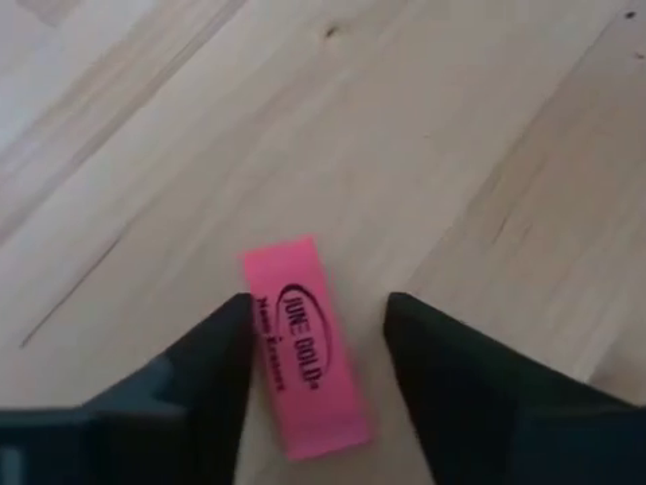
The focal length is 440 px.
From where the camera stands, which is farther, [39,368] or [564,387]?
[39,368]

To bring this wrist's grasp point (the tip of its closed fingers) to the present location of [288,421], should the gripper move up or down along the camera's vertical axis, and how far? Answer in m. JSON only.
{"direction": "down", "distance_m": 0.020}

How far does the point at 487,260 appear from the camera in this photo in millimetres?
103

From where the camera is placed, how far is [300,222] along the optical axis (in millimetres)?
106

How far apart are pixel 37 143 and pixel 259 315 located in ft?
0.250

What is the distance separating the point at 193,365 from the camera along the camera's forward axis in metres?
0.066

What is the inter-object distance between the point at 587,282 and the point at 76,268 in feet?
0.390

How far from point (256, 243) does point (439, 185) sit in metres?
0.047

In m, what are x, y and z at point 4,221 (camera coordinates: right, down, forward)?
(-0.081, -0.005, 0.104)

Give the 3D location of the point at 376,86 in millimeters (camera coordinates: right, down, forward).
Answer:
(14, -41, 115)

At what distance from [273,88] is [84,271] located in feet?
0.220

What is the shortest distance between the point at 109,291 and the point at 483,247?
3.48 inches

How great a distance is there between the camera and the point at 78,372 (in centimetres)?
9.5

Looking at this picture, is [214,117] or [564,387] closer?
[564,387]

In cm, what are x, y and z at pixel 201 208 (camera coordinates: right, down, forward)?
(-3.0, -0.9, 10.6)

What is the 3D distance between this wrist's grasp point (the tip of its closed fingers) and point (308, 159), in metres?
0.039

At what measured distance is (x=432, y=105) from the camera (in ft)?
0.372

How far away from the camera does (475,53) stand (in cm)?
11.7

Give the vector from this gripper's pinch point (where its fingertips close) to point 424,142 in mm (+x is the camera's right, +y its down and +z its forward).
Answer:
(23, -43, 1)

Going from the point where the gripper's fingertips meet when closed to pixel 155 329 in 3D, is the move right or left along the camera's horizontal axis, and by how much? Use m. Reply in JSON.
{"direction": "left", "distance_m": 0.041}

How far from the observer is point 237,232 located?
105 mm

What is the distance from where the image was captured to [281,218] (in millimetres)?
106

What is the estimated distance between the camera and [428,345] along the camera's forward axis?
3.38 inches

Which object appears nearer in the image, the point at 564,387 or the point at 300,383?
the point at 564,387

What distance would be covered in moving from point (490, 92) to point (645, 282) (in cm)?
5.6
